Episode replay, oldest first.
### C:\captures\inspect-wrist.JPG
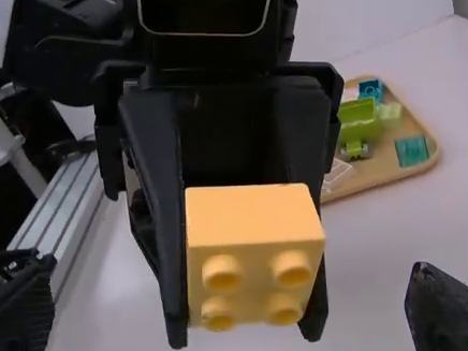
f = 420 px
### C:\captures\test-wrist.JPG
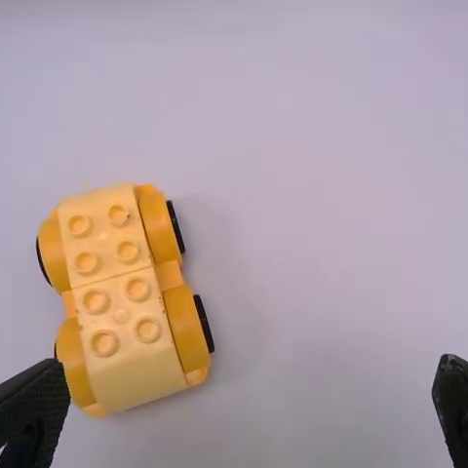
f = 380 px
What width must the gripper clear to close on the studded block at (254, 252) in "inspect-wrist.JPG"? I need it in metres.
I'd say 0.031 m.

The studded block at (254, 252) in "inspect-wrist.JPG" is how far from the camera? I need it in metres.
0.096 m, roughly.

